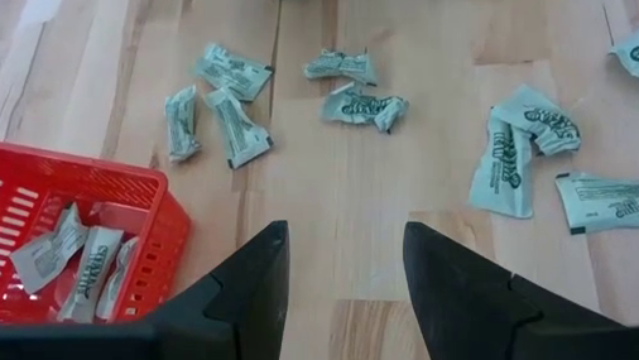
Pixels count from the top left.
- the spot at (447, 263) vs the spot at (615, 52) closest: The spot at (447, 263)
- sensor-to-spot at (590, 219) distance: 21 centimeters
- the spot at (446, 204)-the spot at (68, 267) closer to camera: The spot at (446, 204)
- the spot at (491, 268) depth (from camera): 8 centimeters
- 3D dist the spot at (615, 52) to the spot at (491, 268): 22 centimeters
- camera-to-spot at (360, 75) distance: 26 centimeters
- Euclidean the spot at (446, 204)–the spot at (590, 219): 7 centimeters
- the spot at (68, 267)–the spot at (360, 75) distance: 23 centimeters
